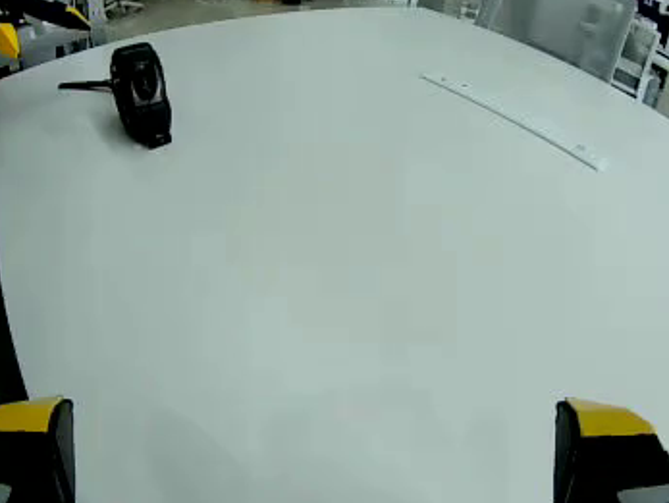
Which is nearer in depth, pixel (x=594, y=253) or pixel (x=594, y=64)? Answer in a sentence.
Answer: Pretty sure it's pixel (x=594, y=253).
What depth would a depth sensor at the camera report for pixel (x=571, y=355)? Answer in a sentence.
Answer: The depth is 24.6 centimeters.
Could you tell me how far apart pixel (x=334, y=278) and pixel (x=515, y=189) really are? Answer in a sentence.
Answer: They're about 23.1 centimeters apart.
